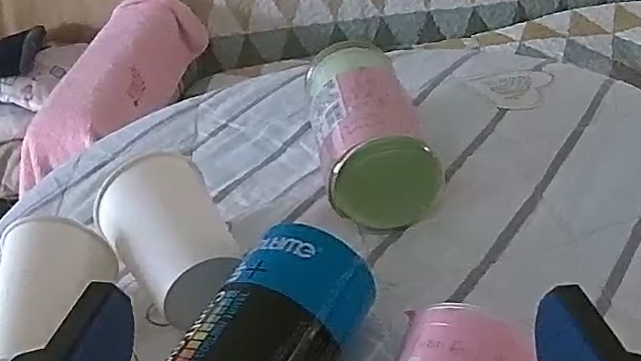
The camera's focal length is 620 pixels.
[request] The white paper cup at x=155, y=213 sits toward which compass direction, west or east, if this photo was taken with the camera level and looking south?
[reply] East.
[request] Imagine showing someone this image flipped left-to-right; which object would they see farther right, the white paper cup or the green lid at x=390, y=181?
[reply] The white paper cup.
